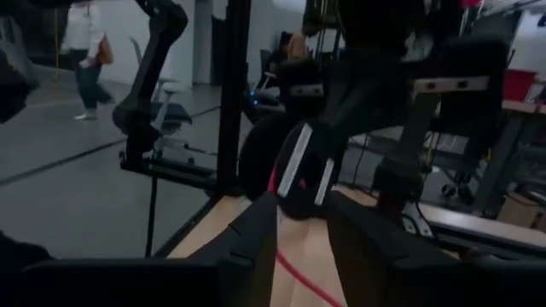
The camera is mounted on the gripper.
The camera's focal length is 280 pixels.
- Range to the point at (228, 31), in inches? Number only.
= 20.4
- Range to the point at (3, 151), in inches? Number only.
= 90.4
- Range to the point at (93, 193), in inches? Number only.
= 74.4
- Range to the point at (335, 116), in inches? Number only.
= 7.6
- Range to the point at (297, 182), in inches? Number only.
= 6.6
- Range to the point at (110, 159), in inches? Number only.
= 94.5
